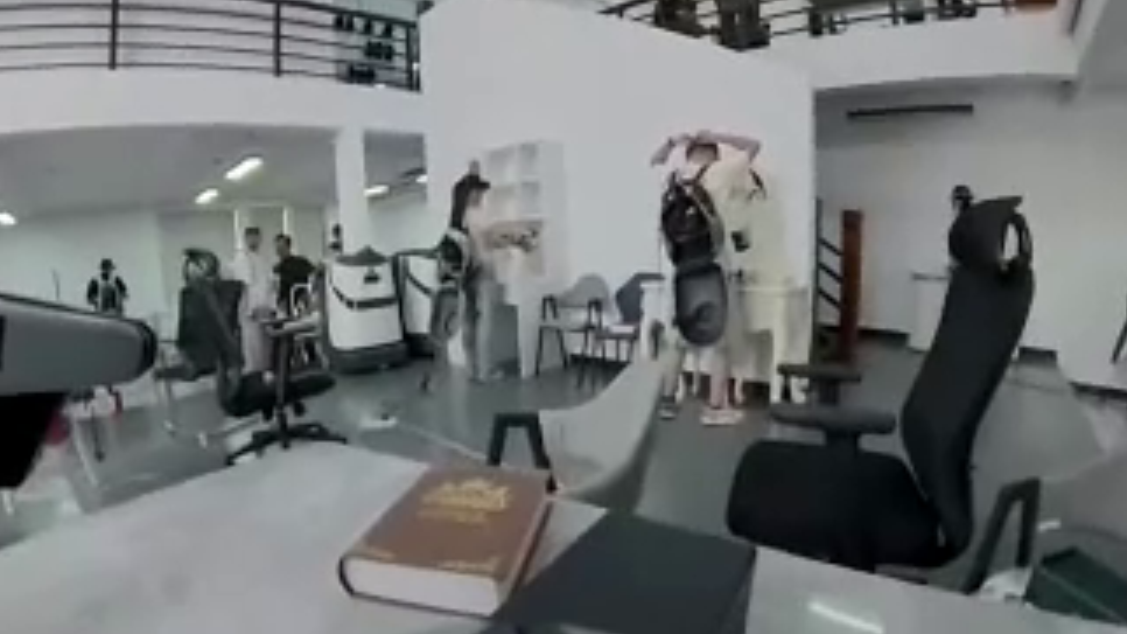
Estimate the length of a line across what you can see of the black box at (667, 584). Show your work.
True span ~ 14.0 cm
Edge pixels: (552, 562), (748, 600)
Span in the image = sqrt((748 - 552)**2 + (600 - 562)**2) = 200 px
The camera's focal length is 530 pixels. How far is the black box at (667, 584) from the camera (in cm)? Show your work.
Depth = focal length * true span / span in the image = 530 * 14.0 / 200 = 37.1 cm
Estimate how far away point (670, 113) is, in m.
3.50
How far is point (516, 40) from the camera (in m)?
4.24
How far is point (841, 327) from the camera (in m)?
4.22
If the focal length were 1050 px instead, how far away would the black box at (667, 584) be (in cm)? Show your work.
Depth = focal length * true span / span in the image = 1050 * 14.0 / 200 = 73.5 cm
